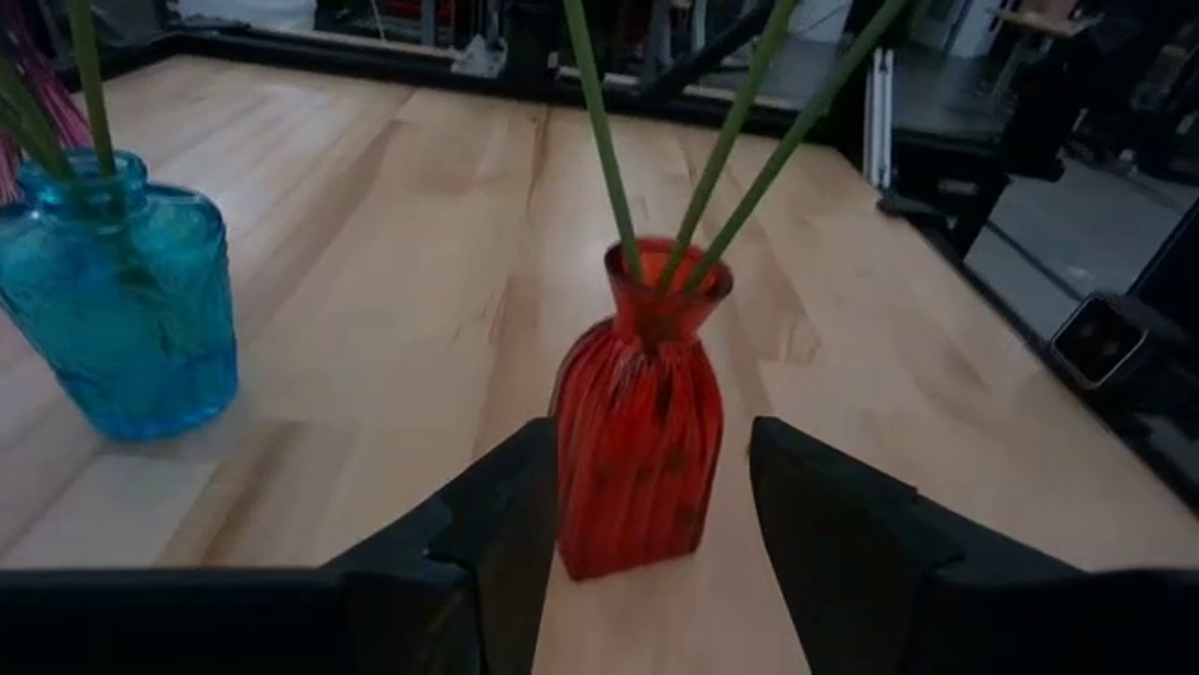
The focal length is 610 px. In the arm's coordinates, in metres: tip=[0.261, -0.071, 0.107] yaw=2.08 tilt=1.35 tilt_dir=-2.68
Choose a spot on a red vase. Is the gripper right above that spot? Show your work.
Red vase: pixel (637, 443)
Going straight down, the gripper lands: below the picture
Offset right in the picture ≈ 0.008 m
Offset up in the picture ≈ 0.052 m
Picture right, in the arm's axes = (cos(yaw), sin(yaw)) = (cos(2.08), sin(2.08)) = (-0.487, 0.873)
Picture up, in the arm's axes = (-sin(yaw), cos(yaw)) = (-0.873, -0.487)
Move = offset right · picture right + offset up · picture up = 0.008 · (-0.487, 0.873) + 0.052 · (-0.873, -0.487) = (-0.049, -0.018) m
Goal = tip + move = (0.261, -0.071) + (-0.049, -0.018) = (0.212, -0.089) m
Length of the move = √((-0.049)² + (-0.018)²) = 0.052 m
Lined up (within 0.02 m)? 0.052 ≥ 0.02, so no
